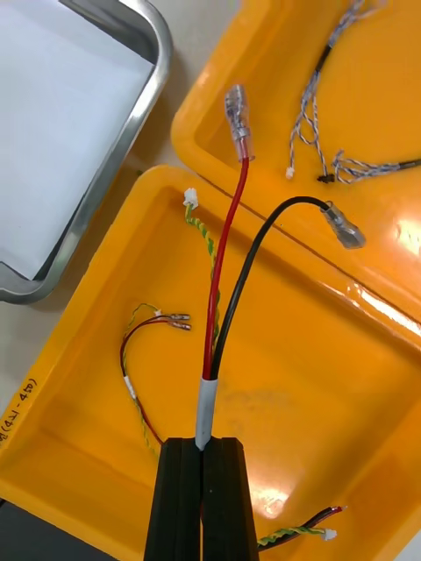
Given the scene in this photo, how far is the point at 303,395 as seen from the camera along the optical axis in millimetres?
333

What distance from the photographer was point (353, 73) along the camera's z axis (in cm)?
27.7

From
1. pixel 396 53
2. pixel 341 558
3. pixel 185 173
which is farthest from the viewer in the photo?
pixel 341 558

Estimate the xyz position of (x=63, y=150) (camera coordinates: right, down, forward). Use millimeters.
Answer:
(-119, -111, 294)

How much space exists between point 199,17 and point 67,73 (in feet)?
0.380

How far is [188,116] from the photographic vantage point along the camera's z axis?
8.95 inches

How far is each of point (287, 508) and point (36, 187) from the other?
15.77 inches

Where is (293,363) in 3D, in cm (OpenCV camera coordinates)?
(8.5, 7.9, 32.7)

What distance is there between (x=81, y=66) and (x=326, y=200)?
0.233 meters

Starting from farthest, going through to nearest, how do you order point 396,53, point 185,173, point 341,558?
1. point 341,558
2. point 396,53
3. point 185,173

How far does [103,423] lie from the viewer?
0.343 m

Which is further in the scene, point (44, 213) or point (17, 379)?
point (17, 379)

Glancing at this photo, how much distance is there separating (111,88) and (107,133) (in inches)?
1.38

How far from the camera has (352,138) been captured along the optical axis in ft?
0.941

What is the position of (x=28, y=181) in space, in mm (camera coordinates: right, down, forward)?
(-152, -86, 299)

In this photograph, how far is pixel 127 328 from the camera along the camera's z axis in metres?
0.322

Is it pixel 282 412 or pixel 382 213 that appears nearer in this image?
pixel 382 213

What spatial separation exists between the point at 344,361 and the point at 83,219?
0.875 feet

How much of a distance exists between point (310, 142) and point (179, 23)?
0.468 ft

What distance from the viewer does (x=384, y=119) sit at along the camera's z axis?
11.15 inches

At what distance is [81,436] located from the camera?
0.346m

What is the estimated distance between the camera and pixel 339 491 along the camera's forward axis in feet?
1.148
